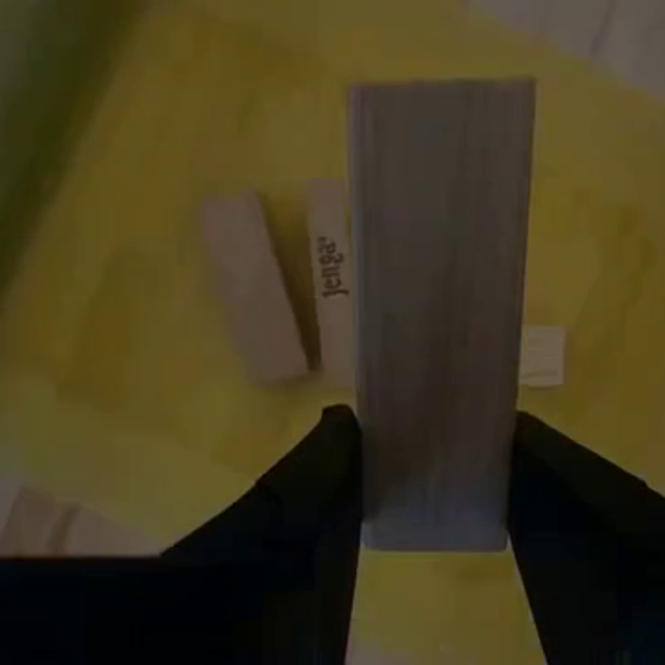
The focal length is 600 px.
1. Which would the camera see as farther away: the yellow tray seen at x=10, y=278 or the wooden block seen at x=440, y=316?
The yellow tray is further away.
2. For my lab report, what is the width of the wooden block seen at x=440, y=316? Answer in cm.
2.5 centimetres wide.
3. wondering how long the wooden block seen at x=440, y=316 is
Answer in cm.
I make the wooden block seen at x=440, y=316 about 7.2 centimetres.
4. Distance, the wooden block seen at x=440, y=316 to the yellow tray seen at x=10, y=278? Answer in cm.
That's roughly 21.7 centimetres.
